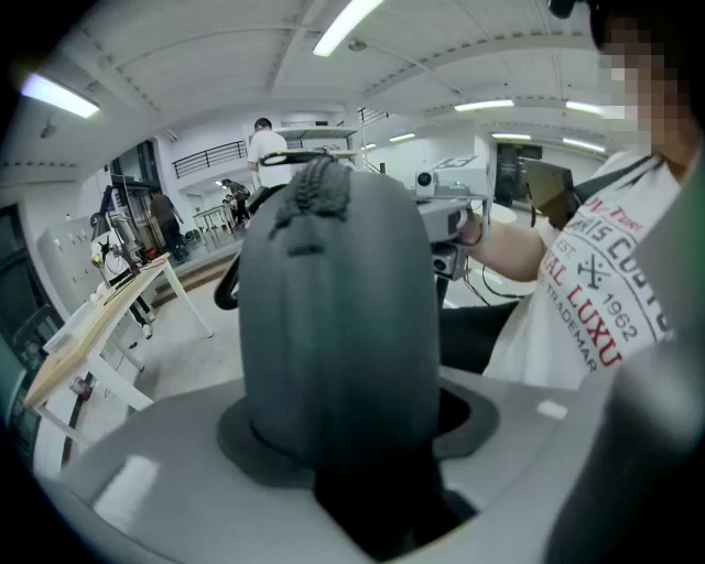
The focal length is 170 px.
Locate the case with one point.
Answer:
(329, 320)

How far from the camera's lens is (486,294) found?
3.778 ft

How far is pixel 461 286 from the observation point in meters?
1.282

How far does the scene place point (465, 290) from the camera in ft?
4.090
